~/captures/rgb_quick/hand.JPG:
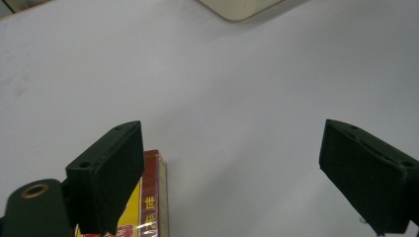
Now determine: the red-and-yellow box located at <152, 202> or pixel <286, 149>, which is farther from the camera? pixel <286, 149>
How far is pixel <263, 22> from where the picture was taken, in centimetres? 25.9
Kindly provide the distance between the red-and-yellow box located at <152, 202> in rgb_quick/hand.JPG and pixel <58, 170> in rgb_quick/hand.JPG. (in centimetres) 9.7
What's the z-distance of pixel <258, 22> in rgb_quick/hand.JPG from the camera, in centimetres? 26.0
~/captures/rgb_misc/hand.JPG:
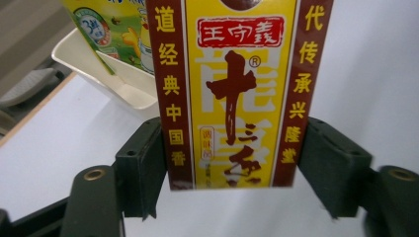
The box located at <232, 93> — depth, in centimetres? 7.3
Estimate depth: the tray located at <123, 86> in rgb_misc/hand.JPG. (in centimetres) 30.3
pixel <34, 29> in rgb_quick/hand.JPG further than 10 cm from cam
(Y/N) Y
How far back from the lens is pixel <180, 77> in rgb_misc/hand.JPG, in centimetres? 7.1
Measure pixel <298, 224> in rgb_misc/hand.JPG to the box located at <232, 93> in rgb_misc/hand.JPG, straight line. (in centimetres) 13.4
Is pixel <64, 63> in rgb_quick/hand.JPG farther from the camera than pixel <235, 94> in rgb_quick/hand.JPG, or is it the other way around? pixel <64, 63> in rgb_quick/hand.JPG
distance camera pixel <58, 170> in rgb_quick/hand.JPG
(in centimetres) 16.8
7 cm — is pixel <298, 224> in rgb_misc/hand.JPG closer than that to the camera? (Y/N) N
